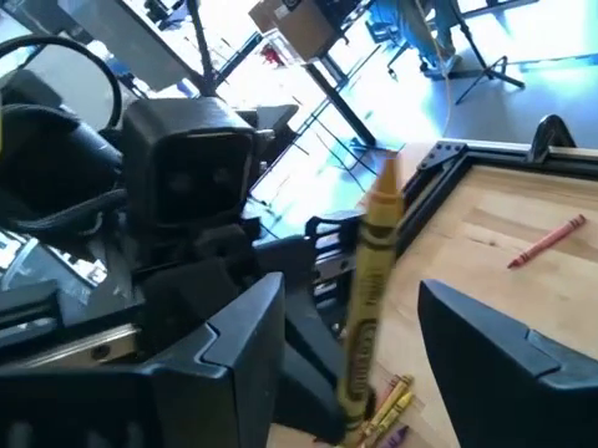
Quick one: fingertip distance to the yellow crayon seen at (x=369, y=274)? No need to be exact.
about 0.01 m
